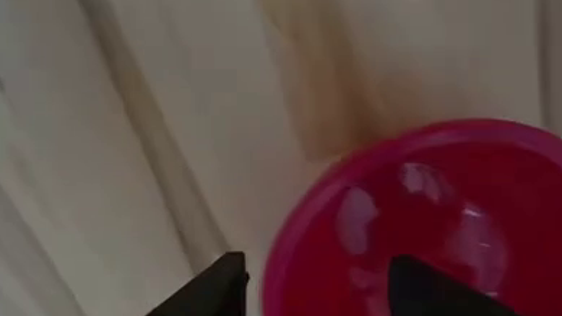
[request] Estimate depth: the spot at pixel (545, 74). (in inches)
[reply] Estimated at 6.9 inches.
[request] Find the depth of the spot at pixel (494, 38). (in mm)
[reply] 170 millimetres, roughly.
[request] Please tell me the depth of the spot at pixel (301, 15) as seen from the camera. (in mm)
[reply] Estimated at 165 millimetres.
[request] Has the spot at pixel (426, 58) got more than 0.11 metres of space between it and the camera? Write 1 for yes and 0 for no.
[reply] 1
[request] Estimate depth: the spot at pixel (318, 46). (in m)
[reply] Maybe 0.169 metres.
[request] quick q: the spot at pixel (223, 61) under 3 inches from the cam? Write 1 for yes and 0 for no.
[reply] 0
